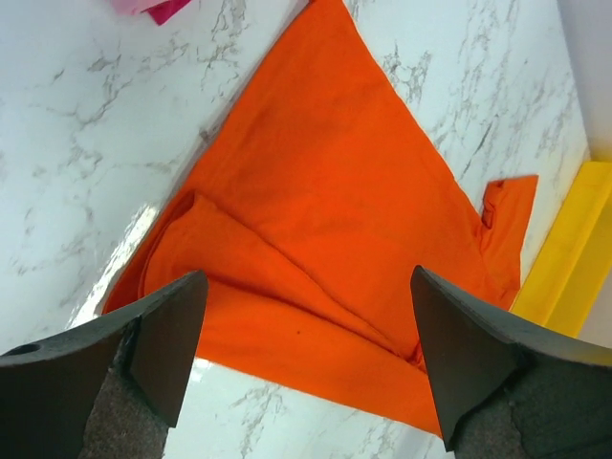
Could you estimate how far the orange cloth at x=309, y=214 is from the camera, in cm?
32.9
